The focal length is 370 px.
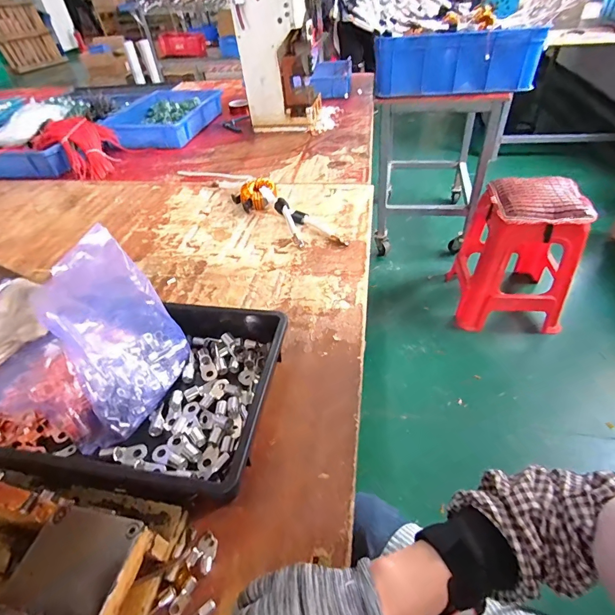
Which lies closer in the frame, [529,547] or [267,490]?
[529,547]

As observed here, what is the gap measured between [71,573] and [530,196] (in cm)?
144.9

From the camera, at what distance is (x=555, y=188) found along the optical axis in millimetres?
1233

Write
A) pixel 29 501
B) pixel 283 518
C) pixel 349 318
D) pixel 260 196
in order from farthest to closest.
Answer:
pixel 260 196
pixel 349 318
pixel 283 518
pixel 29 501

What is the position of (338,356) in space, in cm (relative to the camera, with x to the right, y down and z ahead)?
(4.5, 7.1, 53.1)

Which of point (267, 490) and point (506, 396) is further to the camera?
point (506, 396)

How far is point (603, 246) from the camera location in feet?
5.716

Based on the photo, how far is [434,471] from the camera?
3.716 feet

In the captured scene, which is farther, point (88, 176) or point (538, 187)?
point (538, 187)

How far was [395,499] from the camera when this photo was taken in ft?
3.441

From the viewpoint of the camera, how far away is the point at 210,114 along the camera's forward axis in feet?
4.363

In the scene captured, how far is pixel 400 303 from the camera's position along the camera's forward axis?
1.600m

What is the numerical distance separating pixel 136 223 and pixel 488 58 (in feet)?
4.288

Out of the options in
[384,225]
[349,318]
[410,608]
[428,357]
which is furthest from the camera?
[384,225]

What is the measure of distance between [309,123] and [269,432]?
106.8 cm

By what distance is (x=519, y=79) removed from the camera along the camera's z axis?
1.346 metres

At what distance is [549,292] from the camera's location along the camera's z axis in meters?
1.314

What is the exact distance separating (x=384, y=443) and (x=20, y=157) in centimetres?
134.3

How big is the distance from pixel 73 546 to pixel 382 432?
990 millimetres

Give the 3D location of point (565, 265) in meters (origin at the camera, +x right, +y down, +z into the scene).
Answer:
(0.901, -0.145, 1.270)

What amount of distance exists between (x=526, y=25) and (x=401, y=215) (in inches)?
31.42

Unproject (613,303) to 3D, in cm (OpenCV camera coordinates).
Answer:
(120.9, -1.3, 143.3)

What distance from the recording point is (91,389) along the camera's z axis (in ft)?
1.418
